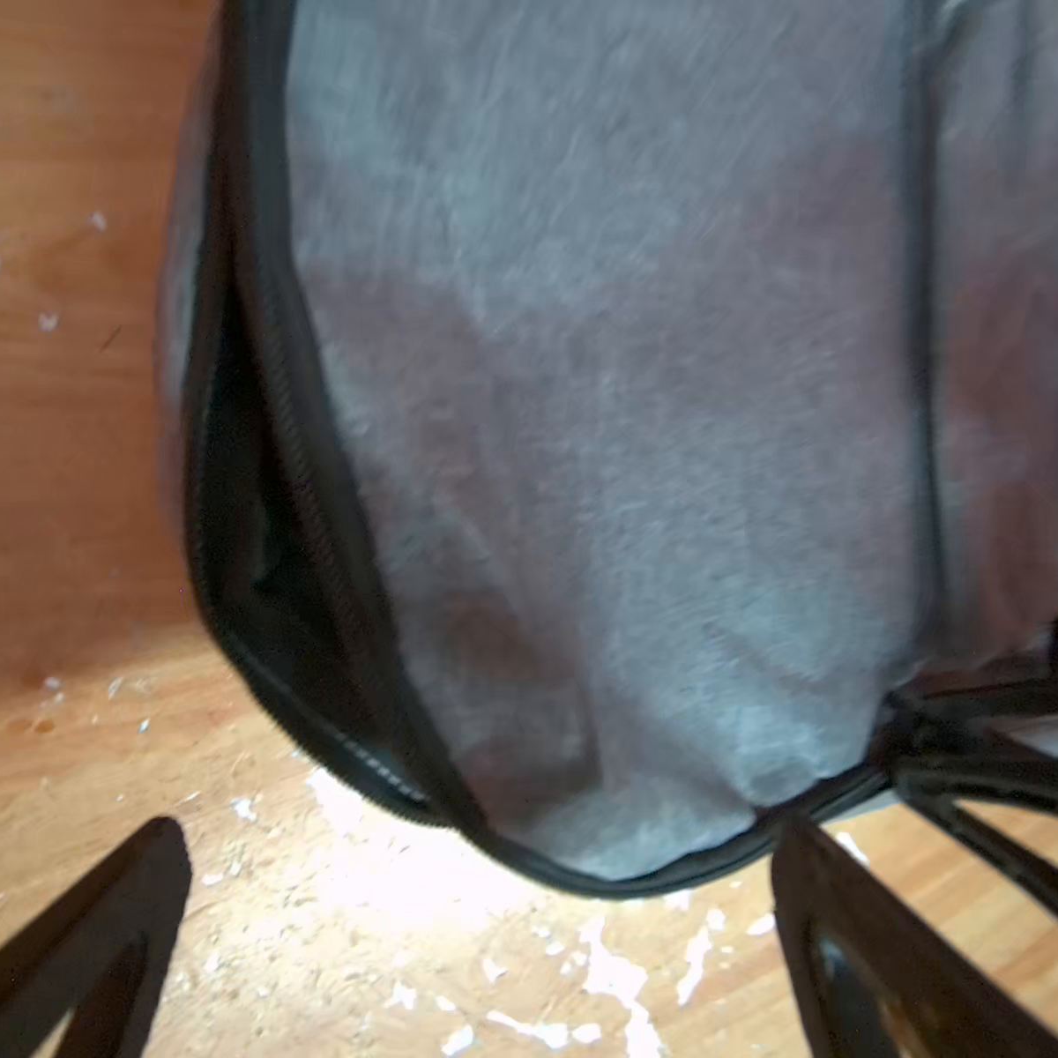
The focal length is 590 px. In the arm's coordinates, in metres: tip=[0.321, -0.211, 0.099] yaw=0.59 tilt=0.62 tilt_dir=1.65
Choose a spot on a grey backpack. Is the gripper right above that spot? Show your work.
Grey backpack: pixel (681, 324)
Spot straight below the gripper: (370, 716)
Gap right in the image ≈ 0.060 m
Gap up in the image ≈ 0.095 m
Image right, in the arm's axes = (cos(yaw), sin(yaw)) = (cos(0.59), sin(0.59)) = (0.831, 0.556)
Image up, in the arm's axes = (-sin(yaw), cos(yaw)) = (-0.556, 0.831)
Move = gap right × image right + gap up × image up = 0.060 × (0.831, 0.556) + 0.095 × (-0.556, 0.831) = (-0.003, 0.112) m
Target = tip + move = (0.321, -0.211) + (-0.003, 0.112) = (0.318, -0.099) m
Length of the move = √((-0.003)² + 0.112²) = 0.112 m
Lined up (within 0.02 m)? 0.112 ≥ 0.02, so no
